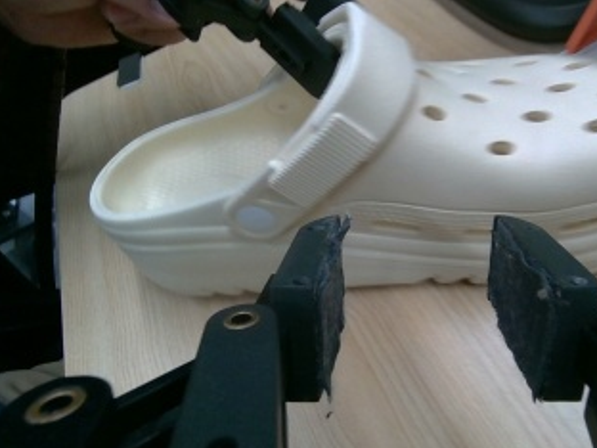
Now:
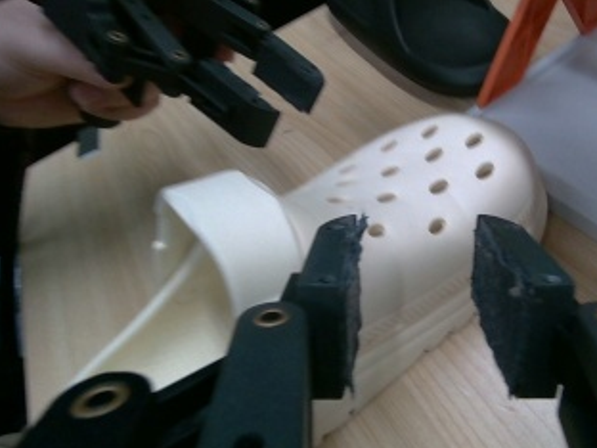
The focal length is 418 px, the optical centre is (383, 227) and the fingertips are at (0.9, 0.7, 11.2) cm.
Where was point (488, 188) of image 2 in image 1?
[593, 143]
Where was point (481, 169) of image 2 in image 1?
out of view
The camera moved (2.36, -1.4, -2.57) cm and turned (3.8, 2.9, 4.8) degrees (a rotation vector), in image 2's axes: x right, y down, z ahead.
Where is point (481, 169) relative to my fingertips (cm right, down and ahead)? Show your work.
Same point in image 1: out of view, so can't triangulate
Depth ≈ 18.8 cm
Right of the camera = (x − centre x) × depth ÷ focal length = (481 − 383) × 18.8 ÷ 418 = 4.4 cm
Down from the camera = (y − centre y) × depth ÷ focal length = (169 − 227) × 18.8 ÷ 418 = -2.6 cm
Offset = (right, down, depth) − fingertips = (4.4, -2.6, 18.8) − (0.9, 0.7, 11.2) = (3.5, -3.3, 7.6) cm
Between the fingers? no
